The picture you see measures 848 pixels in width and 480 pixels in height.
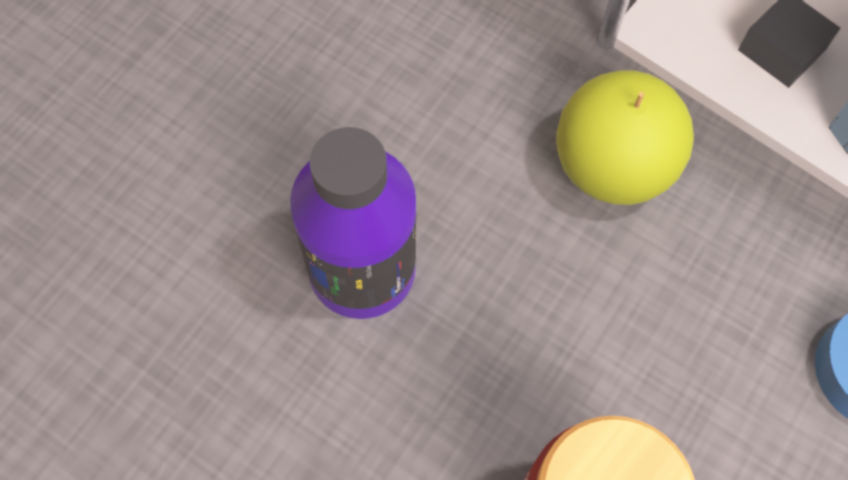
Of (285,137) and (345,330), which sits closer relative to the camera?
(345,330)

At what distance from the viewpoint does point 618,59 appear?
0.538 m

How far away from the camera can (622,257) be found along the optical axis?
0.492 meters

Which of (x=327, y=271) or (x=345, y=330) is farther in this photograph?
(x=345, y=330)

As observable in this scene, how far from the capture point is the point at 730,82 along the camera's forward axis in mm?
523

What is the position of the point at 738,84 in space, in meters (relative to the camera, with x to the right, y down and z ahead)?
(0.167, -0.083, 0.523)

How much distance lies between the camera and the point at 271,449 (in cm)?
45.3

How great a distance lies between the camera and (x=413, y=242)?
17.29 inches

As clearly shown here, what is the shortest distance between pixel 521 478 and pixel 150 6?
0.326 m

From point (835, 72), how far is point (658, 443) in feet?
0.883

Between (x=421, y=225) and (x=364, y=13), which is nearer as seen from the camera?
(x=421, y=225)

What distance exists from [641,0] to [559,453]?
0.947 ft

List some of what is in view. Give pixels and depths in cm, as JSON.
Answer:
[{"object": "bottle", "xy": [356, 224], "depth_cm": 39.5}]

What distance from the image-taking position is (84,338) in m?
0.473

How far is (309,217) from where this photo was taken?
1.319 feet

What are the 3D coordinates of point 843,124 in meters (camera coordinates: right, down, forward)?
(0.213, -0.059, 0.499)

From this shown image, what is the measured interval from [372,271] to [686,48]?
22.9 centimetres

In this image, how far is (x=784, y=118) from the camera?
51.5cm
